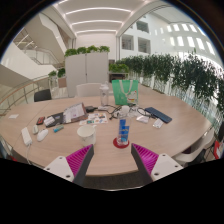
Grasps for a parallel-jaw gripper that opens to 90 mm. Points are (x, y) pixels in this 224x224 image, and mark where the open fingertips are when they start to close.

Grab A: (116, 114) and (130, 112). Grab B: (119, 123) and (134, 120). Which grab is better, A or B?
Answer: A

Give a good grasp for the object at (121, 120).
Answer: [[117, 115], [130, 113]]

